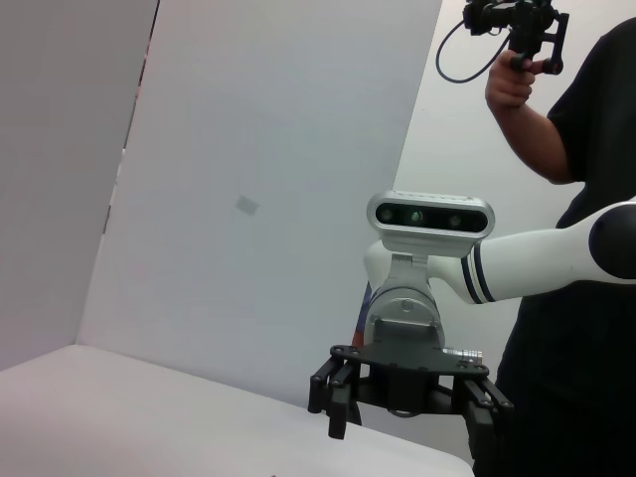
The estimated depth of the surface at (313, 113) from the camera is 89 cm.
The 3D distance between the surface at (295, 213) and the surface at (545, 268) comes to 40 cm.
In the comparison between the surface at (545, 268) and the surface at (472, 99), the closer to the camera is the surface at (545, 268).
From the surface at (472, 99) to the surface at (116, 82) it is 103 cm.
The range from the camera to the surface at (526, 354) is 86 cm.
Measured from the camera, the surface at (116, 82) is 84 cm away.
